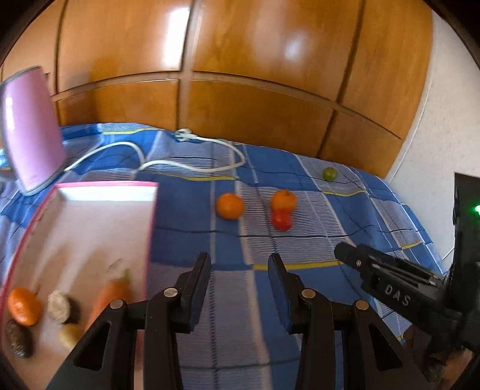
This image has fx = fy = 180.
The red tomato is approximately 2.8cm in width.
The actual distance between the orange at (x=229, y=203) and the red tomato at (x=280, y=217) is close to 7.2cm.
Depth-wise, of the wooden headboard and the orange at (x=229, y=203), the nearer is the orange.
